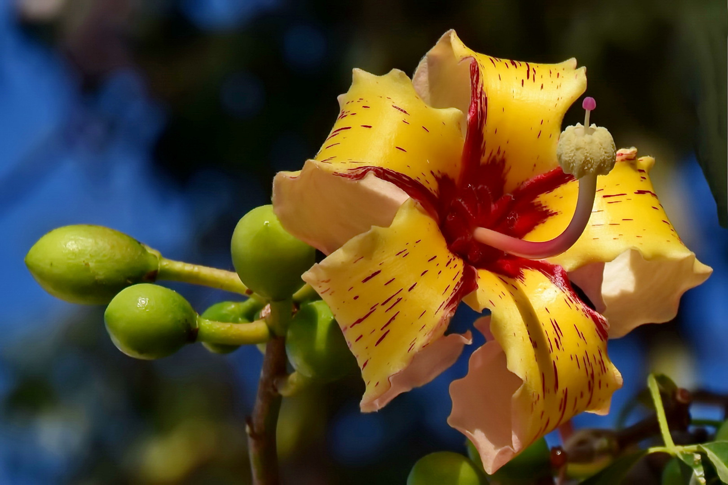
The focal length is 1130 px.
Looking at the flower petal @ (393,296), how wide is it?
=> Probably around 31 millimeters.
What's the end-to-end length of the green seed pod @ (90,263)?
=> Approximately 31 millimeters.
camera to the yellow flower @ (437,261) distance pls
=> 238 millimeters, roughly.
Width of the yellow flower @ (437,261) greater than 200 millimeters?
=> No.
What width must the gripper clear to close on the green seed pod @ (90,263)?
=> That'd be about 18 millimeters.
